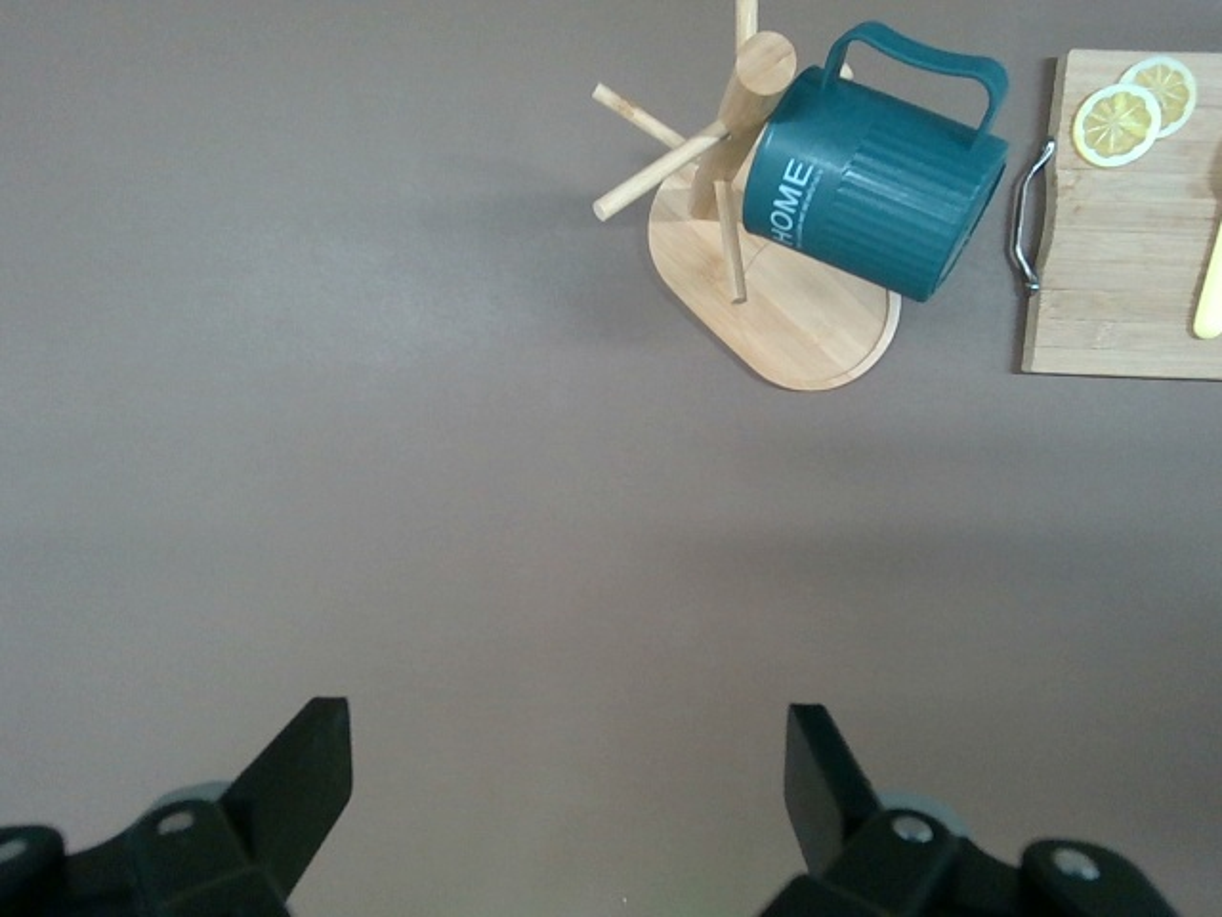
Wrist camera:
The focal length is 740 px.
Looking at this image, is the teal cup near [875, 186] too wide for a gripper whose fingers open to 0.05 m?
yep
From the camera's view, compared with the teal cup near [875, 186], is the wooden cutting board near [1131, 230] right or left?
right
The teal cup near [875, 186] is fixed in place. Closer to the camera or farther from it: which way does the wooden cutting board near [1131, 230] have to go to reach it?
closer
